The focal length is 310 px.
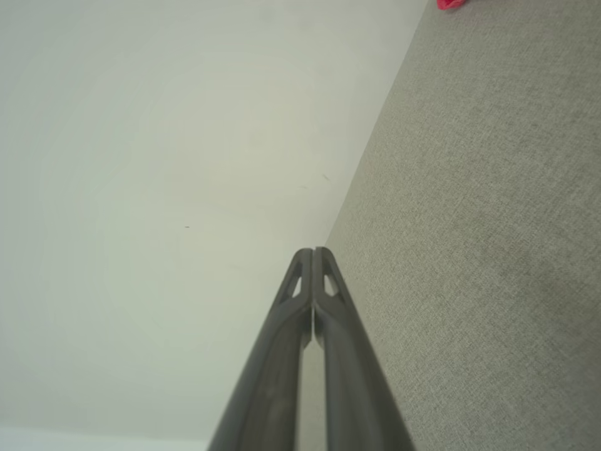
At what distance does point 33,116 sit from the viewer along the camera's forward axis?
0.44 m

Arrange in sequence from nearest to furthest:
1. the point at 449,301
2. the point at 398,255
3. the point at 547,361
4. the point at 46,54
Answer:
1. the point at 547,361
2. the point at 449,301
3. the point at 398,255
4. the point at 46,54

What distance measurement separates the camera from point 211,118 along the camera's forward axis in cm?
48.3

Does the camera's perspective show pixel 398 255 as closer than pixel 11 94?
Yes

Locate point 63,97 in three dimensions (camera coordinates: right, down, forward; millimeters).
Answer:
(-320, -173, 440)

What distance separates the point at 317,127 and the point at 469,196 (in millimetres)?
349

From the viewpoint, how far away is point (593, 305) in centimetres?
11.4

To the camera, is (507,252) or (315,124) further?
(315,124)

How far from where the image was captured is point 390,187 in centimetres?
32.2

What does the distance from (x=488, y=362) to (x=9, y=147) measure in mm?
625

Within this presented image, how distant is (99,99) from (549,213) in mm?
532

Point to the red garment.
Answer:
(453,2)

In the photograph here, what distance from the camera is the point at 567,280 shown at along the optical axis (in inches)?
4.99

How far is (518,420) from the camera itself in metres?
0.13

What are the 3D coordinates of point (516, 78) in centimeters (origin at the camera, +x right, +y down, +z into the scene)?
(13.8, -9.4, 18.8)

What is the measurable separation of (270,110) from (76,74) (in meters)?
0.26

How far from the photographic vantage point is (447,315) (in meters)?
0.19

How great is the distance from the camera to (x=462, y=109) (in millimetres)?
234
